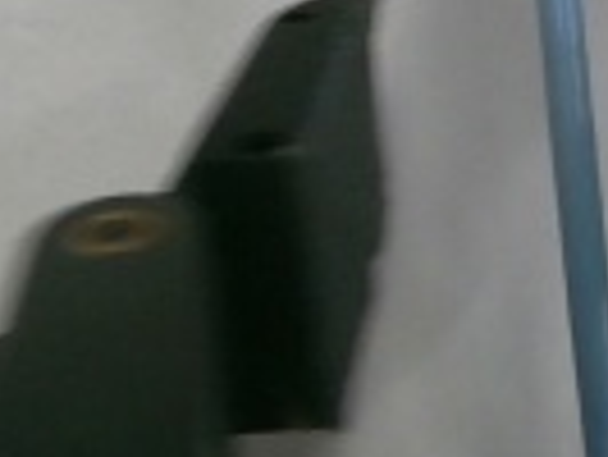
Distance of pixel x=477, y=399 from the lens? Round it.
12 cm.
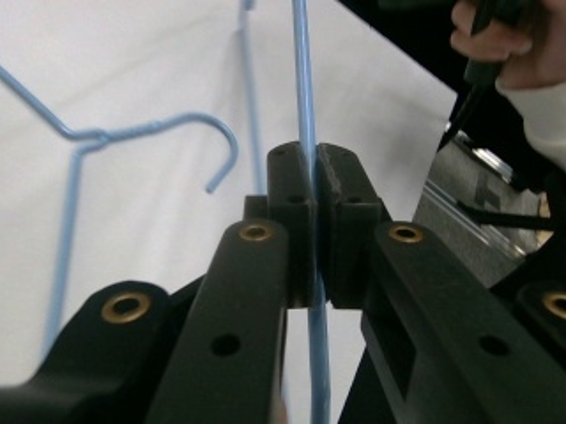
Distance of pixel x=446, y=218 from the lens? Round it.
136 cm.
